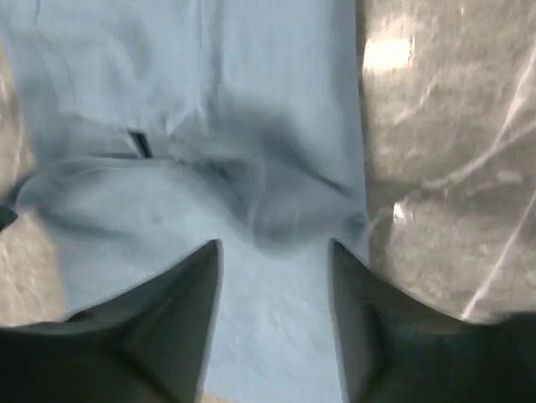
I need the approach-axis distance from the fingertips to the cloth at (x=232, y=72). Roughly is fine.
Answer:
Roughly 9cm ahead of the tips.
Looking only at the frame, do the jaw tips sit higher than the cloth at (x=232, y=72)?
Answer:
No.
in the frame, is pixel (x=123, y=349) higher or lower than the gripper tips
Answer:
Pixel (x=123, y=349) is lower in the frame.
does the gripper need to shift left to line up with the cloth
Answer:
Yes
